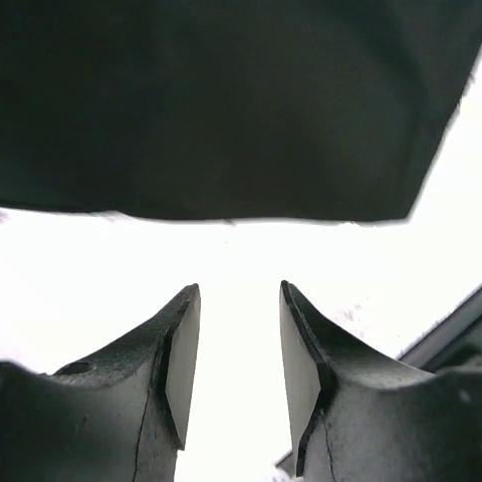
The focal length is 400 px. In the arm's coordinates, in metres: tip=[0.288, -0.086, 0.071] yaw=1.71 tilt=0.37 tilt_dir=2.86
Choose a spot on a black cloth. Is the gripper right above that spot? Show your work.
Black cloth: at (162, 109)
Spot straight below the gripper: (220, 216)
Gap right in the image: about -0.023 m
Gap up in the image: about 0.056 m
Image right, in the arm's axes = (cos(yaw), sin(yaw)) = (cos(1.71), sin(1.71)) = (-0.139, 0.990)
Image up, in the arm's axes = (-sin(yaw), cos(yaw)) = (-0.990, -0.139)
Move = gap right * image right + gap up * image up = -0.023 * (-0.139, 0.990) + 0.056 * (-0.990, -0.139) = (-0.052, -0.031) m
Target = tip + move = (0.288, -0.086) + (-0.052, -0.031) = (0.236, -0.117) m
Distance to move = sqrt((-0.052)^2 + (-0.031)^2) = 0.061 m
Lined up (within 0.02 m)? 0.061 >= 0.02, so no
